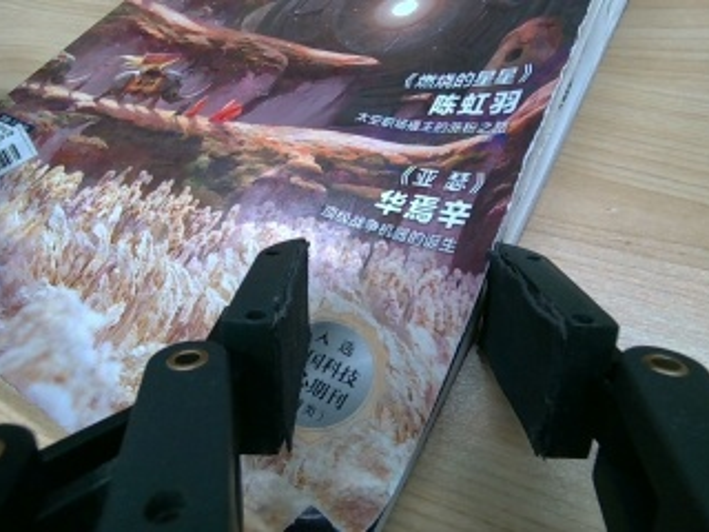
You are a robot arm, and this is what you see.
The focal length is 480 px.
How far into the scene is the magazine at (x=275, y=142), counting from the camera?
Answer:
approximately 133 mm
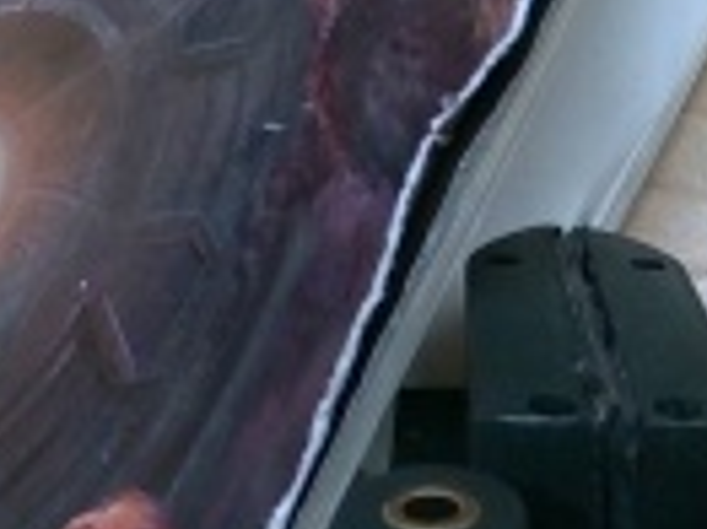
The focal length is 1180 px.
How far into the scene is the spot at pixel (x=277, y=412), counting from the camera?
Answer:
approximately 88 mm
